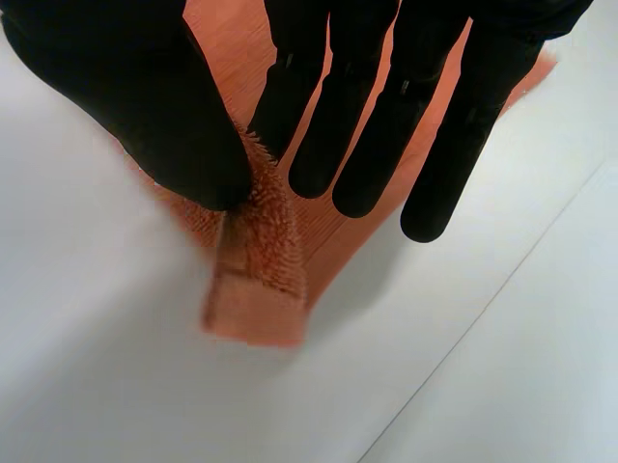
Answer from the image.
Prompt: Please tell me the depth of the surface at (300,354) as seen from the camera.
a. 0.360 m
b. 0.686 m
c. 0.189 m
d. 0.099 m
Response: c

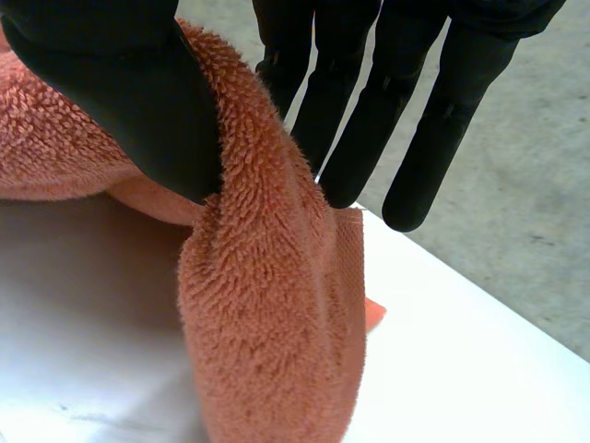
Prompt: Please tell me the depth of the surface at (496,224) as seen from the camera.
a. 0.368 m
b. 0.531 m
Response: b

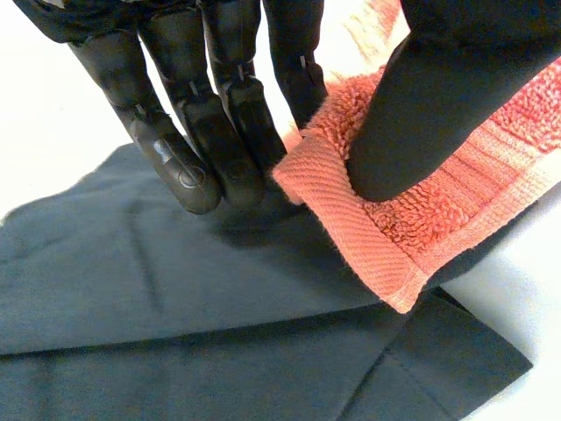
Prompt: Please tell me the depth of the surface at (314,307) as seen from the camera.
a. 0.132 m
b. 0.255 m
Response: a

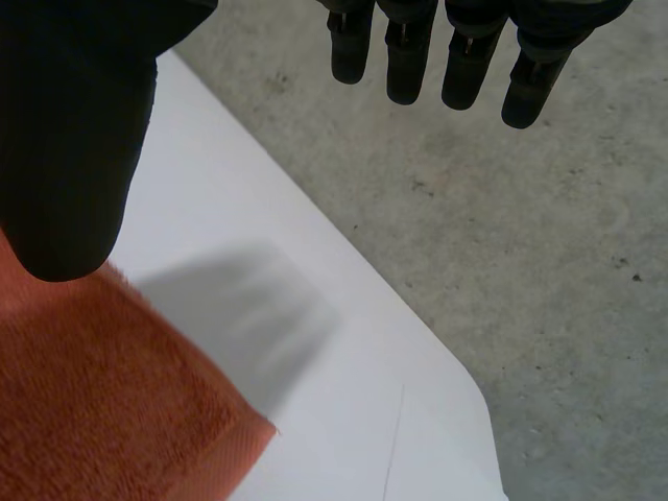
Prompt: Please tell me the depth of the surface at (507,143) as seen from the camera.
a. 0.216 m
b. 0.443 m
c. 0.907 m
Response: b

